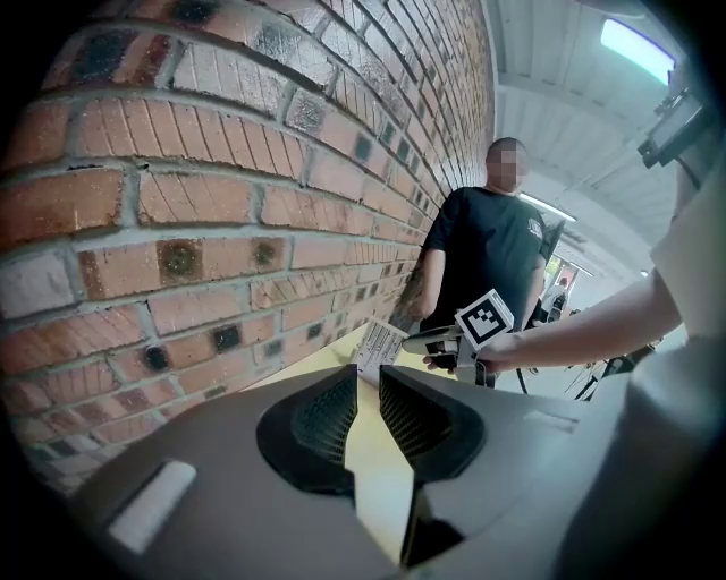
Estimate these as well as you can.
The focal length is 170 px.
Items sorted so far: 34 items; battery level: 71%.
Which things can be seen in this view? A brick wall, gripper jaws, a person in a dark T-shirt, a reaching arm, a black-and-white square marker, a pale yellow surface and ceiling lights are in view.
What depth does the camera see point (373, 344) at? I'd estimate 36 centimetres.
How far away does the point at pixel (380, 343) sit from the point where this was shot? Roughly 36 centimetres.
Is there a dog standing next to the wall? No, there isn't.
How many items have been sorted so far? So far, 34 items have been sorted.
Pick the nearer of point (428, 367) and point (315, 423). Point (315, 423) is the nearer one.
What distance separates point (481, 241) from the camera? I'd estimate 58 centimetres.
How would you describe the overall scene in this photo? A wide-angle view looks past a pair of dark ridged gripper jaws toward a pale yellow surface beside a brick wall. A person in a dark T-shirt stands by the wall, and an arm reaches in from the right near a device with a black-and-white square marker. The room has a white ceiling with bright strip lights.
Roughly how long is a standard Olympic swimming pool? 50 metres
